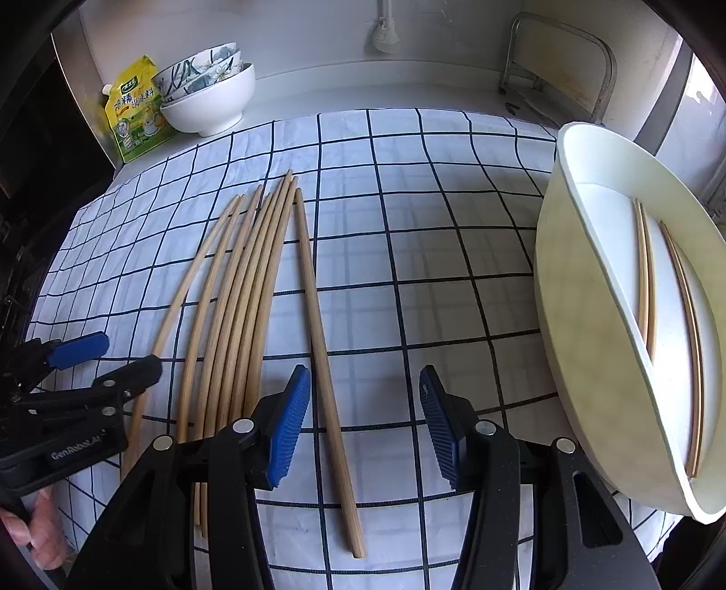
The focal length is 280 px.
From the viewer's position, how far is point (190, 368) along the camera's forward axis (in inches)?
5.41

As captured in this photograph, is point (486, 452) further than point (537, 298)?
No

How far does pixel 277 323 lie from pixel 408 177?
0.15 m

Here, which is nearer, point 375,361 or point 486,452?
point 486,452

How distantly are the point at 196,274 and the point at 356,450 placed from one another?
0.16 m

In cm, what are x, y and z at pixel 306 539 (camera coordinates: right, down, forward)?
(-2.8, 11.2, 9.9)

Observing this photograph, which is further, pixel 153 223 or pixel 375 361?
pixel 153 223

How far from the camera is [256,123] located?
11.14 inches

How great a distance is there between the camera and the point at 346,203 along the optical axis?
19.0 cm

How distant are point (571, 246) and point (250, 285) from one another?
16.8 cm

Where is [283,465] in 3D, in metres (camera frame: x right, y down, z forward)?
(-0.026, 0.050, 0.076)

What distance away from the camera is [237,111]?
0.26m

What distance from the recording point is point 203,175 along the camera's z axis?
0.22 metres

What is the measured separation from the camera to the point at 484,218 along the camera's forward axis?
0.18 meters

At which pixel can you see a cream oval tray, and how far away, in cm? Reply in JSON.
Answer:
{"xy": [572, 291], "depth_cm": 8.9}

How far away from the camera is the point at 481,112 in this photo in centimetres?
27.2

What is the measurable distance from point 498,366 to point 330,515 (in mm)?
113

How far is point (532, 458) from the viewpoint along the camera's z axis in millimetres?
66

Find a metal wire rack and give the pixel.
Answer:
[563,64]
